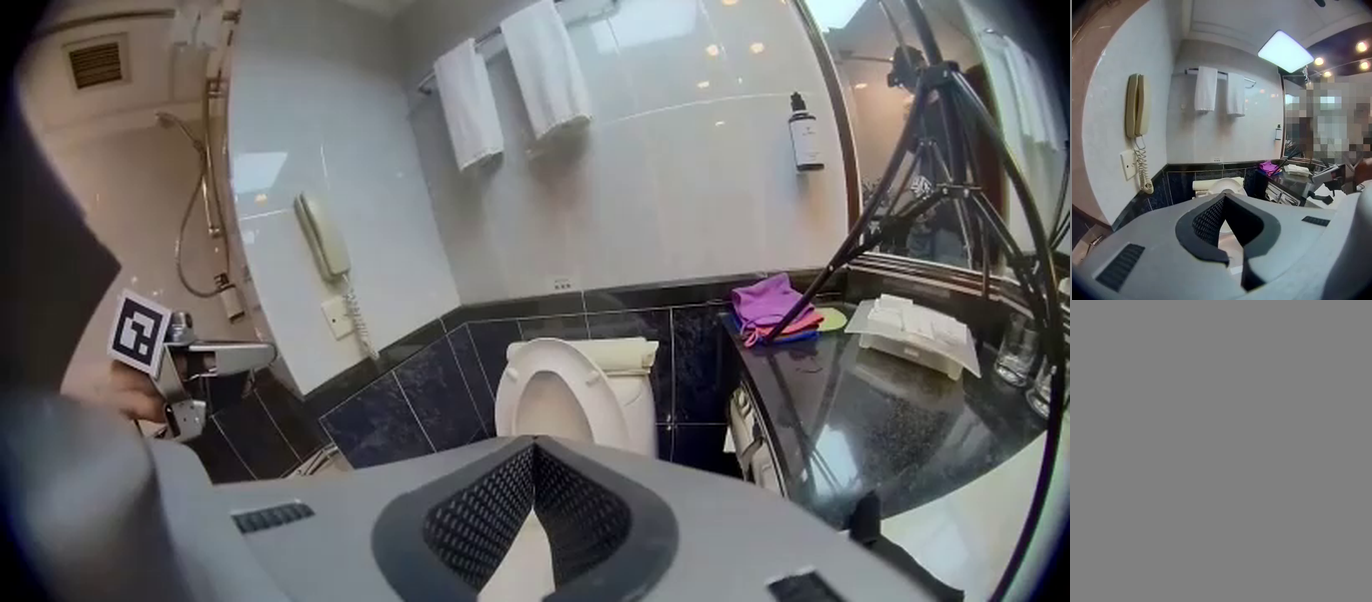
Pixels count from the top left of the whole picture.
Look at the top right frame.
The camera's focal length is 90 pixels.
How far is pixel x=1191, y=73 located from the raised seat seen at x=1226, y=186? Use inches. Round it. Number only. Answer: 36
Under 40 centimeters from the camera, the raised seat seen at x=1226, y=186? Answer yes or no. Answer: no
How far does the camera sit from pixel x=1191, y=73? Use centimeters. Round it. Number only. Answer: 56
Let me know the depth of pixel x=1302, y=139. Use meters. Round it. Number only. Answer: 0.91
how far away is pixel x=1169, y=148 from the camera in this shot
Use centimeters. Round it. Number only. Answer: 62
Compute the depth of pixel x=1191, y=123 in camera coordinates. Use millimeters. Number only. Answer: 636
